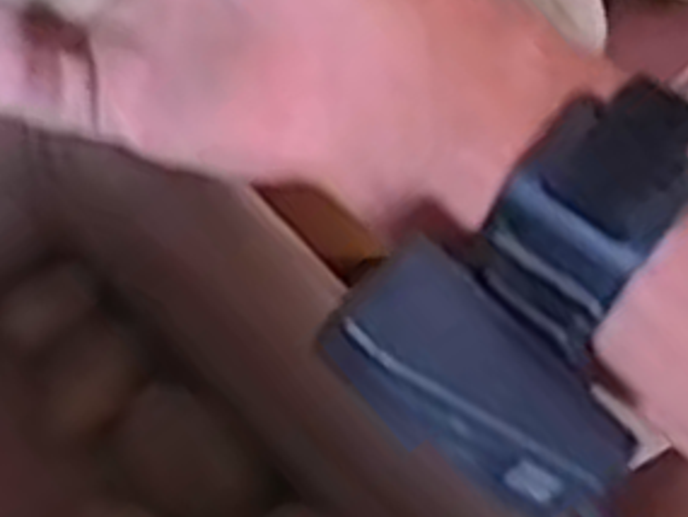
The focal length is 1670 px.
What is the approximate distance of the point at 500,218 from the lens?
0.39 metres

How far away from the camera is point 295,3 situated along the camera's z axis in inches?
16.29

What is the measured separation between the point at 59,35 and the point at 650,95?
169mm

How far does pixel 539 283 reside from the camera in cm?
39.3

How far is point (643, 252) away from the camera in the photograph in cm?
38.4

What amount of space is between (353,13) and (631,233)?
0.279 feet

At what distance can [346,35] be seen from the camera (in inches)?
16.10

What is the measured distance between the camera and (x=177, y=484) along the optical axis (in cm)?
85.7

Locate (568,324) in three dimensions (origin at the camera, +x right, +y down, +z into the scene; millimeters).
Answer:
(51, 15, 391)

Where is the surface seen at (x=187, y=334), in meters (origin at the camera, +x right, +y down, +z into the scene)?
(-0.082, 0.040, 0.877)

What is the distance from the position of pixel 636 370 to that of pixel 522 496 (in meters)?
0.04

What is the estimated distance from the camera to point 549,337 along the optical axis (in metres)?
0.39

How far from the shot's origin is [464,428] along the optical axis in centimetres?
37.9

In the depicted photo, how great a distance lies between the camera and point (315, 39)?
41.2 cm

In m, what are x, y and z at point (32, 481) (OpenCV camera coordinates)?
(-0.166, 0.120, 0.894)

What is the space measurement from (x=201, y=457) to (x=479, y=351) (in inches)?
19.16

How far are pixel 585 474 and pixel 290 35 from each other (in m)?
0.13
